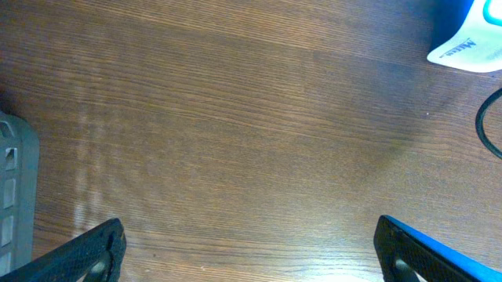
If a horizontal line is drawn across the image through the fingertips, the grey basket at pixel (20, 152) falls above it.
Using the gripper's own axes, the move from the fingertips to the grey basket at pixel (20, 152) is 24 centimeters to the left, 5 centimeters down and 16 centimeters forward.
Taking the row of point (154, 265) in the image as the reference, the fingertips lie above it.
